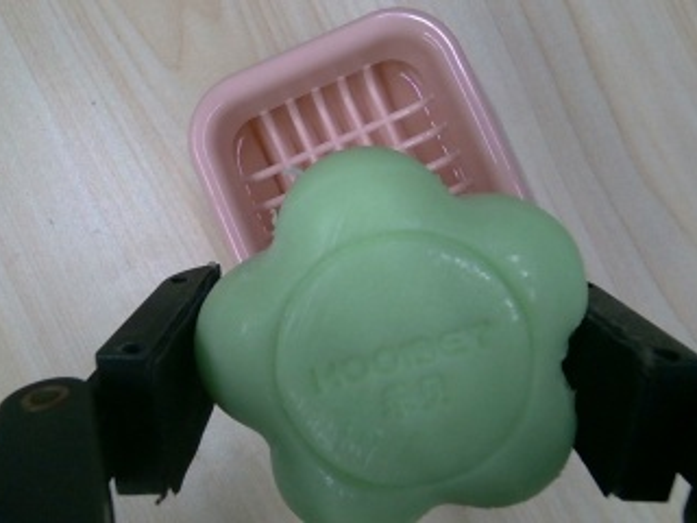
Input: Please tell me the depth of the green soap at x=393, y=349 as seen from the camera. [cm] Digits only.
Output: 6.8
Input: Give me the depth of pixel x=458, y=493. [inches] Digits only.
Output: 2.9
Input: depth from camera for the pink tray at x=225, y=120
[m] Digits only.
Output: 0.136
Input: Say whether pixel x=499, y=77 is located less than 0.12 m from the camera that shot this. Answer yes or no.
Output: No.
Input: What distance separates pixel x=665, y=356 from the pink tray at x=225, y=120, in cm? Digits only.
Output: 11.8
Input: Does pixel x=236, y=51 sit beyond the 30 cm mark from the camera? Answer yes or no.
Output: No.
